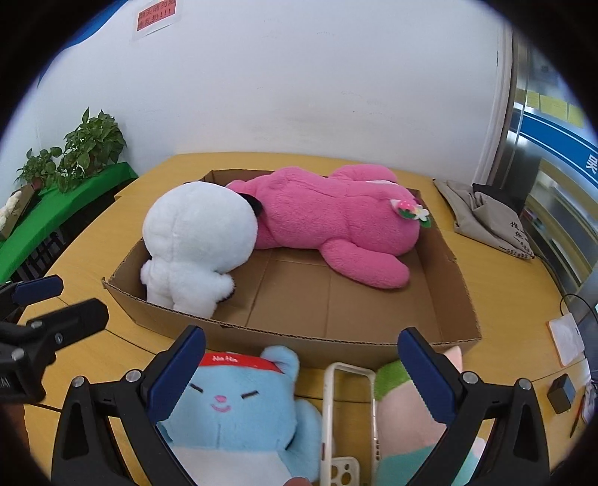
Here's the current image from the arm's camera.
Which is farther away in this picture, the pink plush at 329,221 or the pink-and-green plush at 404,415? the pink plush
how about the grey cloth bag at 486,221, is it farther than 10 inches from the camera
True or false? true
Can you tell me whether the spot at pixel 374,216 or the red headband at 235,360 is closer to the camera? the red headband at 235,360
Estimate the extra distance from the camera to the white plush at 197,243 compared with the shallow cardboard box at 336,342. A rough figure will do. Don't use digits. two inches
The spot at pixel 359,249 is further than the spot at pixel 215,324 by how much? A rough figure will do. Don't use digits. six inches
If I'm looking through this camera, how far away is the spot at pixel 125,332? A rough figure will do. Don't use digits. ten inches
